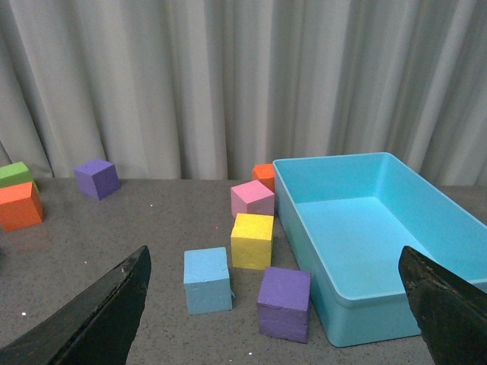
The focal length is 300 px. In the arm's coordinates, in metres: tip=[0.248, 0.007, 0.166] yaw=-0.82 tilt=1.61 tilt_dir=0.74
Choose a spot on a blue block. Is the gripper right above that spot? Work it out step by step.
Blue block: pixel (207, 279)
Going straight down, the gripper lands: below the image
Offset right in the image ~ -0.058 m
Offset up in the image ~ 0.199 m
Image right, in the arm's axes = (cos(yaw), sin(yaw)) = (cos(-0.82), sin(-0.82)) = (0.682, -0.731)
Image up, in the arm's axes = (-sin(yaw), cos(yaw)) = (0.731, 0.682)
Move = offset right * image right + offset up * image up = -0.058 * (0.682, -0.731) + 0.199 * (0.731, 0.682) = (0.106, 0.178) m
New position = tip + move = (0.248, 0.007) + (0.106, 0.178) = (0.354, 0.185) m
Distance to move = sqrt(0.106**2 + 0.178**2) = 0.207 m
Lined up (within 0.02 m)? 0.207 >= 0.02, so no
